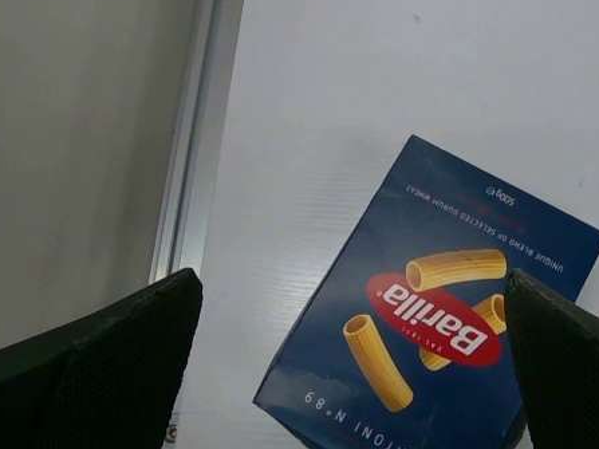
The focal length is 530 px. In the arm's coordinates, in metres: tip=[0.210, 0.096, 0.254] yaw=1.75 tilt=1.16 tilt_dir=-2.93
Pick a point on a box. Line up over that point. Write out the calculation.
Box: pixel (391, 375)
Where the gripper would land: (382, 327)
Error right in the image ≈ 0.006 m
Error up in the image ≈ -0.028 m
Image right, in the arm's axes = (cos(yaw), sin(yaw)) = (cos(1.75), sin(1.75)) = (-0.178, 0.984)
Image up, in the arm's axes = (-sin(yaw), cos(yaw)) = (-0.984, -0.178)
Move = error right × image right + error up × image up = 0.006 × (-0.178, 0.984) + (-0.028) × (-0.984, -0.178) = (0.026, 0.011) m
Goal = tip + move = (0.210, 0.096) + (0.026, 0.011) = (0.236, 0.107) m
Length of the move = √(0.026² + 0.011²) = 0.028 m
Lined up before the move (within 0.02 m)? 0.028 ≥ 0.02, so no
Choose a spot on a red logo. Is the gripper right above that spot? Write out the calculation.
Red logo: pixel (430, 318)
Where the gripper would land: (382, 327)
Error right in the image ≈ 0.028 m
Error up in the image ≈ 0.005 m
Image right, in the arm's axes = (cos(yaw), sin(yaw)) = (cos(1.75), sin(1.75)) = (-0.178, 0.984)
Image up, in the arm's axes = (-sin(yaw), cos(yaw)) = (-0.984, -0.178)
Move = error right × image right + error up × image up = 0.028 × (-0.178, 0.984) + 0.005 × (-0.984, -0.178) = (-0.010, 0.027) m
Goal = tip + move = (0.210, 0.096) + (-0.010, 0.027) = (0.200, 0.123) m
Length of the move = √((-0.010)² + 0.027²) = 0.029 m
Lined up (within 0.02 m)? 0.029 ≥ 0.02, so no
